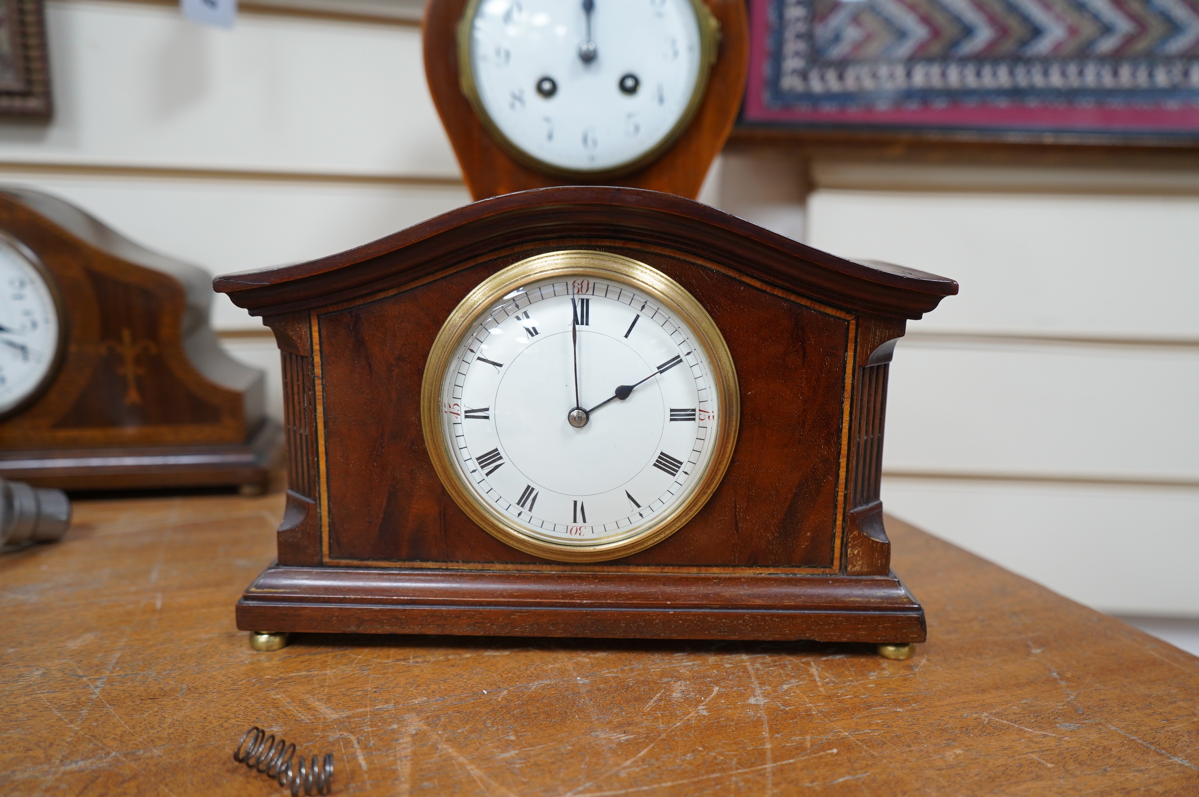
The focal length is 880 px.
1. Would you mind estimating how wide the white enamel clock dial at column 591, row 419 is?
9.6 cm
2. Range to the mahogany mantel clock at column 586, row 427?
27.9 cm
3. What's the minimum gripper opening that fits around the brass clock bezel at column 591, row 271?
9.8 cm
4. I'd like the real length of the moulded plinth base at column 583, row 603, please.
21.3 cm
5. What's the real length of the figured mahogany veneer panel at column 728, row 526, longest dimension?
16.3 cm
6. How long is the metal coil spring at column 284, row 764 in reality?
2.5 cm
